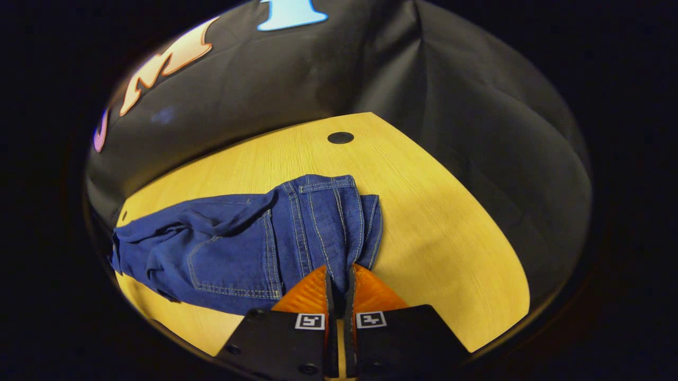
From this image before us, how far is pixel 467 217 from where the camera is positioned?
0.593ft

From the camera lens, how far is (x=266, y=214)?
0.190 metres

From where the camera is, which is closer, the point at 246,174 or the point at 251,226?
the point at 251,226

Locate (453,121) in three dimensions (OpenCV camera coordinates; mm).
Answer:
(363, -263, 404)

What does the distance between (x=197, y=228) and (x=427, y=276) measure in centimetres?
28.7

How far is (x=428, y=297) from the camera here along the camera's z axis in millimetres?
120

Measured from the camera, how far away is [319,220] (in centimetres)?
16.8

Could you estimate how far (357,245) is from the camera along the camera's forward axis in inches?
6.05

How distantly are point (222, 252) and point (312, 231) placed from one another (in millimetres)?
113

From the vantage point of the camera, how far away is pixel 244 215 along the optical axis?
0.601 ft

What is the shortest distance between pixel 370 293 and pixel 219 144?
0.502 meters

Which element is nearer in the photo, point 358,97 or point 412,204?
point 412,204

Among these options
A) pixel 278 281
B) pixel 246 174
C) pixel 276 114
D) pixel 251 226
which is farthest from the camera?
pixel 276 114

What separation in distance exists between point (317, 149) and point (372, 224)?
0.205 metres

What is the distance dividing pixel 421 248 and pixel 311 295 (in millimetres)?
131

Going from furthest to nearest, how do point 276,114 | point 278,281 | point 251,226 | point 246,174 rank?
point 276,114
point 246,174
point 251,226
point 278,281

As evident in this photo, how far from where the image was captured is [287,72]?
0.302 m

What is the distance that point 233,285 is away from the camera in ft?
0.388

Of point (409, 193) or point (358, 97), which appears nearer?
point (409, 193)

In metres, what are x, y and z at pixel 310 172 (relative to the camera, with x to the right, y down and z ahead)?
(-0.047, -0.040, 0.266)

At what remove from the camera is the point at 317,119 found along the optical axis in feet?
1.405

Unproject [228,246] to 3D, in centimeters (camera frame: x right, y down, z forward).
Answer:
(-12.9, 6.8, 15.8)

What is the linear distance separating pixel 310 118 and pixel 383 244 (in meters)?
0.409
